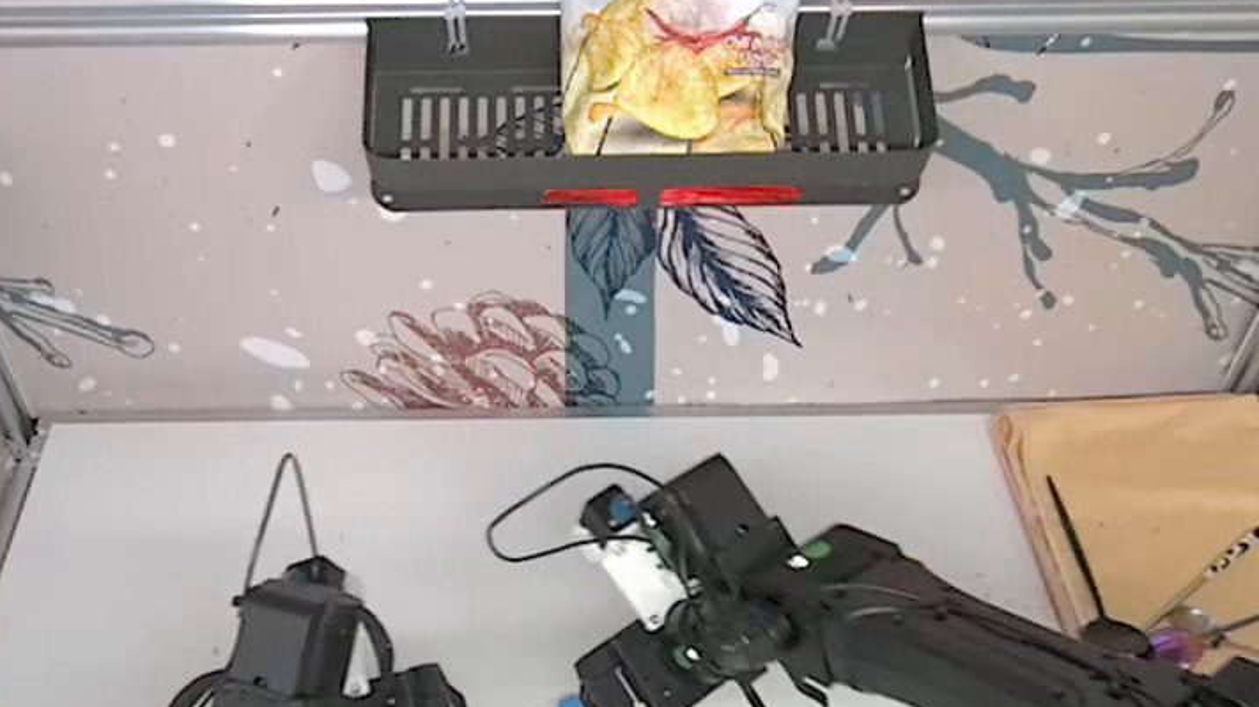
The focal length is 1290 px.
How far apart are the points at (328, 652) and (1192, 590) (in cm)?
76.5
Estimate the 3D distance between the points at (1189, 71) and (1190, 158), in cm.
8.8
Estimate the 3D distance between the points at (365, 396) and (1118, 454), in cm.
71.0
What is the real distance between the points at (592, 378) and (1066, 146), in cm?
47.0
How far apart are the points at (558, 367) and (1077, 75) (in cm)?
51.5
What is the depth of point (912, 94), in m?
0.94
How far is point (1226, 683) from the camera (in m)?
0.54
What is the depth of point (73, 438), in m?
1.24
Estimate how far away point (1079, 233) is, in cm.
116.6
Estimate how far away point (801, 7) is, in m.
0.88
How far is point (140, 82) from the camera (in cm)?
102.9
